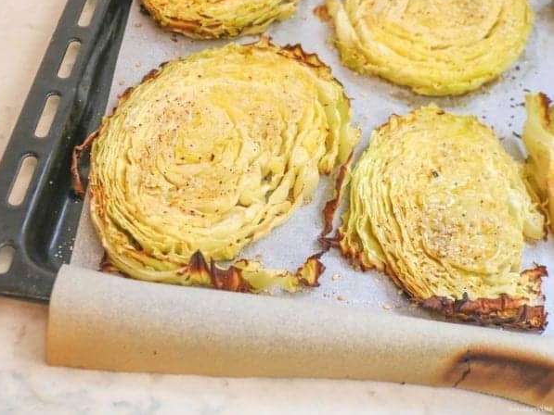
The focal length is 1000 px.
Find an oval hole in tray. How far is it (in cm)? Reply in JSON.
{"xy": [22, 180], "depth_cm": 52.9}
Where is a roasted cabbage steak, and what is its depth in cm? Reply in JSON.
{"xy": [216, 164], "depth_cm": 54.6}
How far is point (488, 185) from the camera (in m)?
0.56
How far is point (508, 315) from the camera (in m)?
0.51
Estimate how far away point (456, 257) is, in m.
0.53
